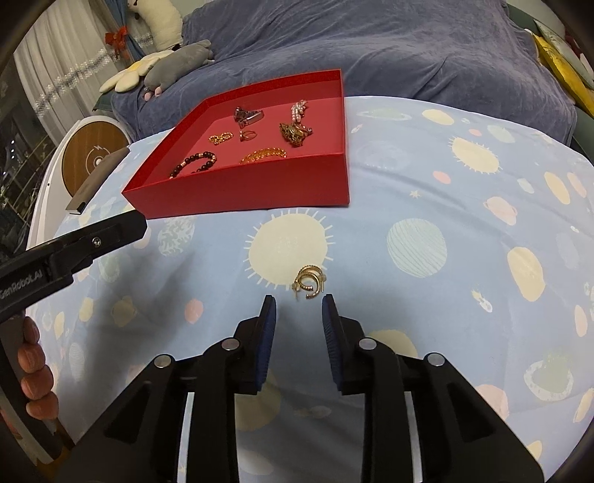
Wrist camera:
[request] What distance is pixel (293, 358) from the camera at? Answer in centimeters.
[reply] 12.3
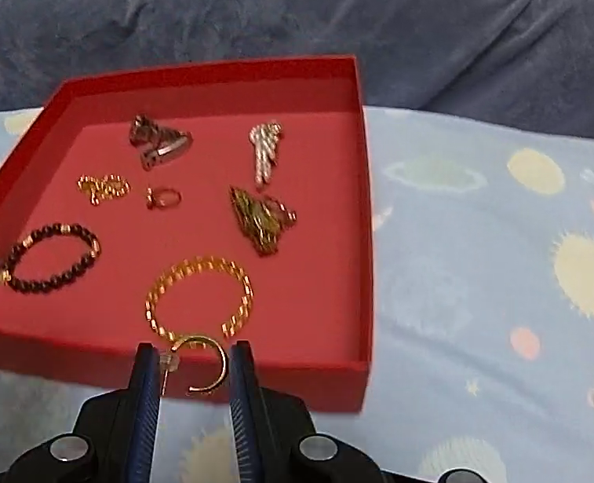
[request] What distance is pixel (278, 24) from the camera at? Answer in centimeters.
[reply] 72.2
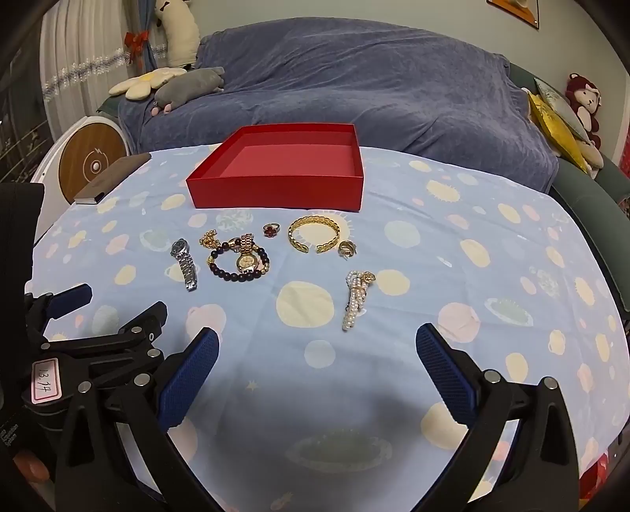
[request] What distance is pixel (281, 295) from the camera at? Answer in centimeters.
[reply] 22.4
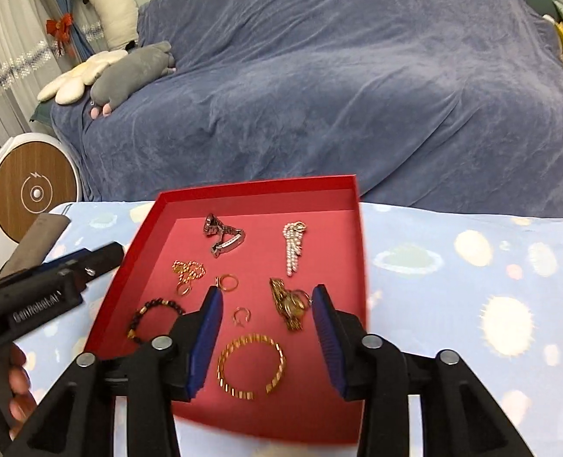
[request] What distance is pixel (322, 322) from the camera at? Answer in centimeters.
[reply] 10.3
